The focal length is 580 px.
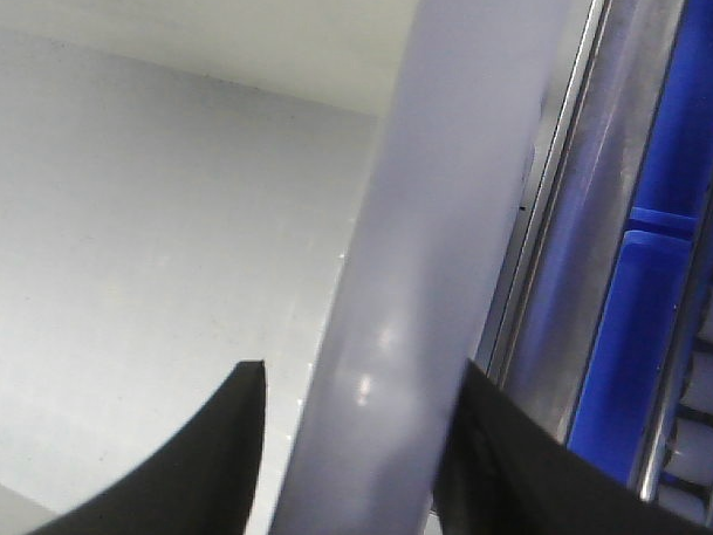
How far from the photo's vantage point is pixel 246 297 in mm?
289

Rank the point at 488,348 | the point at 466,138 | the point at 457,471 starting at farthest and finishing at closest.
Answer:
1. the point at 488,348
2. the point at 457,471
3. the point at 466,138

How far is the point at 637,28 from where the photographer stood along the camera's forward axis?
272 millimetres

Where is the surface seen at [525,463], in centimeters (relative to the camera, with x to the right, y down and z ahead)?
(2.3, 2.6, 8.0)

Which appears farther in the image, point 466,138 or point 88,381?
point 88,381

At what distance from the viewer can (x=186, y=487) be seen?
7.5 cm

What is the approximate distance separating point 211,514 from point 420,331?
0.035 m

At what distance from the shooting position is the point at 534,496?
7.2 centimetres

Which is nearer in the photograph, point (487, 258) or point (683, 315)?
point (487, 258)

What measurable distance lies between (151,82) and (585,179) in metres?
0.229

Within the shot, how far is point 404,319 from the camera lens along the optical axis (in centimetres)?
7.8

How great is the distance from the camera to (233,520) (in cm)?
6.9

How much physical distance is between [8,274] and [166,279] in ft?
0.332

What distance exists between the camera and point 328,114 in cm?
28.1

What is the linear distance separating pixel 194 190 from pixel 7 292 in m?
0.127

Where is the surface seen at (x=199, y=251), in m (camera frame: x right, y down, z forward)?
(-0.080, -0.008, 0.297)

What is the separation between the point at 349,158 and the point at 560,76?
9.9cm

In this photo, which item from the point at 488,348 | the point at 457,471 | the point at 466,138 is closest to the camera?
the point at 466,138

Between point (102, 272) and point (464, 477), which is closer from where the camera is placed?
point (464, 477)

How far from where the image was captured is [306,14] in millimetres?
165

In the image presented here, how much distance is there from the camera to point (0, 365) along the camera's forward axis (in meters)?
0.325

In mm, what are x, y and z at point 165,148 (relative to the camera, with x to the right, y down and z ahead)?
(-100, -63, 305)

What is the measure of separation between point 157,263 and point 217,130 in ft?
0.248
